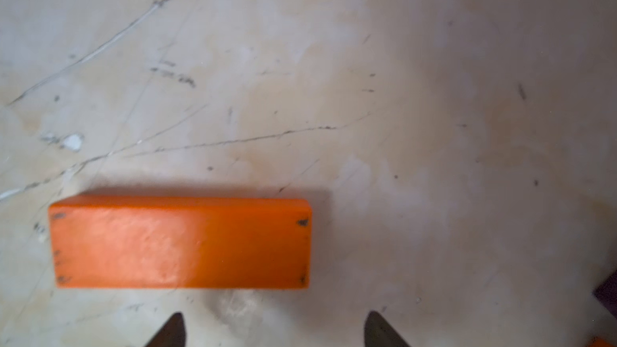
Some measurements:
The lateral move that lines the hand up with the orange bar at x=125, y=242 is 2.0 in left.
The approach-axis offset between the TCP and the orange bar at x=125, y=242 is 0.4 in.
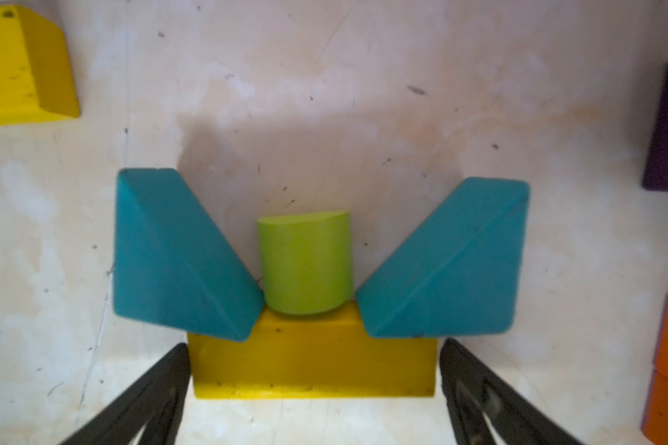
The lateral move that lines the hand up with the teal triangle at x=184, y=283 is 1.5 in left.
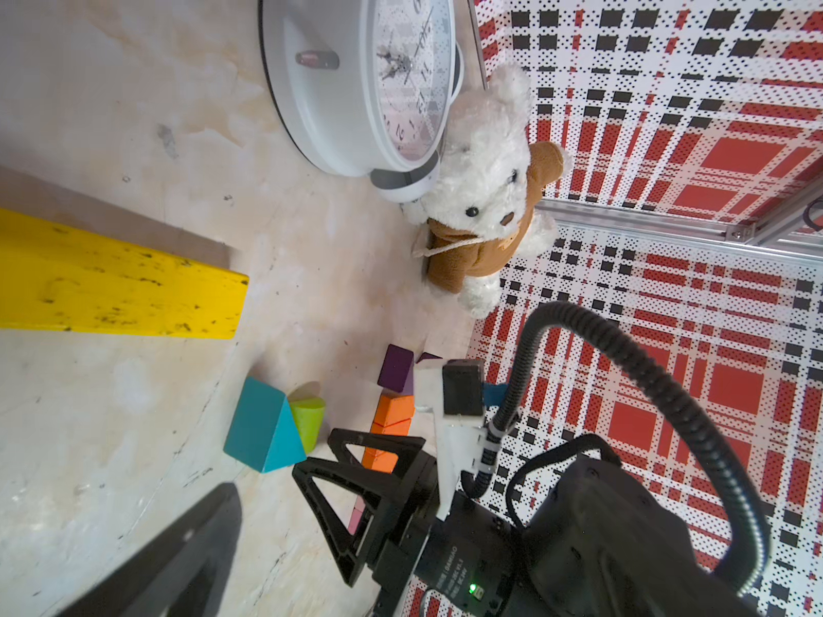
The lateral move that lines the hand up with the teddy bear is 2.7 in right.
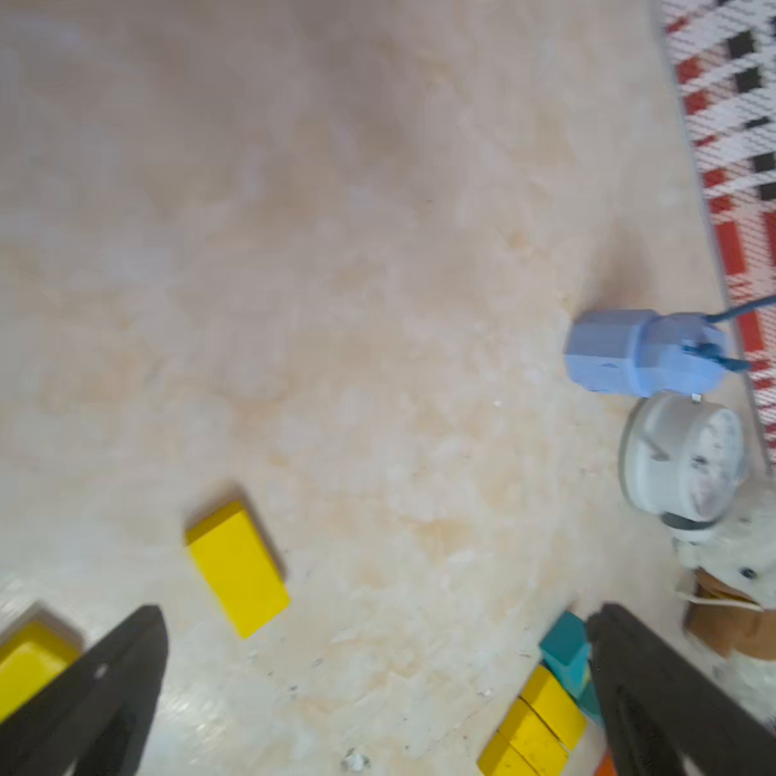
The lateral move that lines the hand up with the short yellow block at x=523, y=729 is 4.7 in right.
